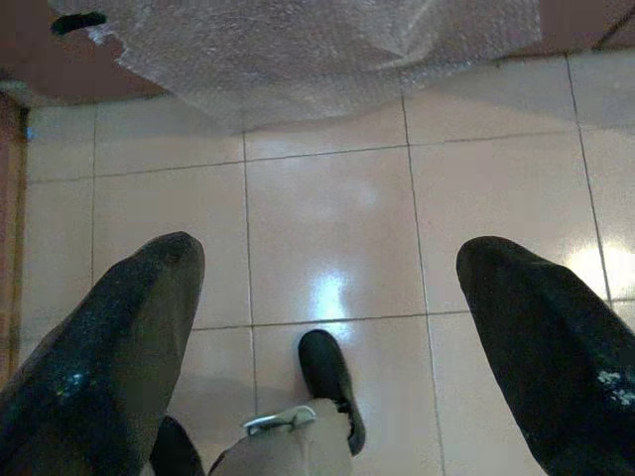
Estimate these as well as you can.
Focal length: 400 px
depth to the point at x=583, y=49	637 mm.
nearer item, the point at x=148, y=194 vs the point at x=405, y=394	The point at x=405, y=394.
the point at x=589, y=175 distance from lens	670 mm.
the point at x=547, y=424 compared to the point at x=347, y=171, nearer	The point at x=547, y=424.
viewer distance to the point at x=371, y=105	677 mm.
